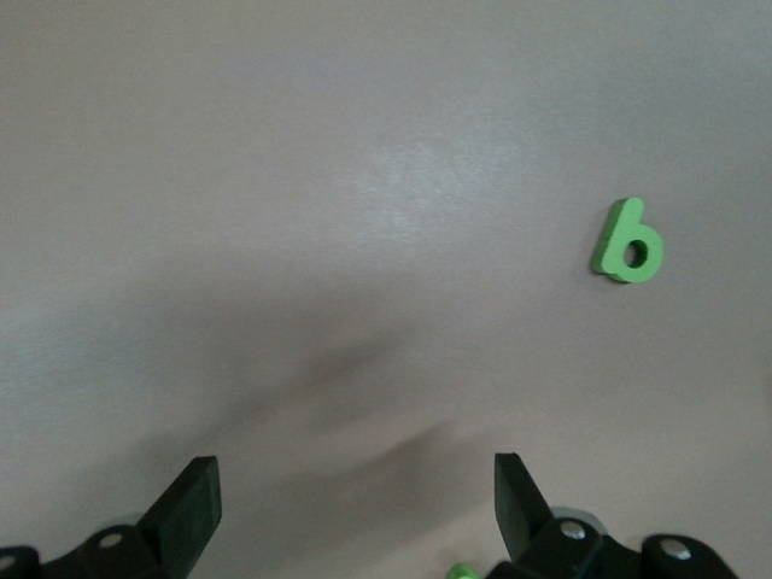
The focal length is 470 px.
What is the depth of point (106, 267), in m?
0.18
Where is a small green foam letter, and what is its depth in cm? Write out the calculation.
Location: (625, 232)
Edge pixels: (603, 230), (663, 252)
Size in pixels = √((663 - 603)² + (252 - 230)²) = 64 px
Physical size ≈ 2.6 cm
Distance from the camera = focal length × physical size / size in pixels = 470 × 2.6 / 64 = 19.1 cm
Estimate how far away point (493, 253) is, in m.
0.19
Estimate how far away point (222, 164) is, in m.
0.18
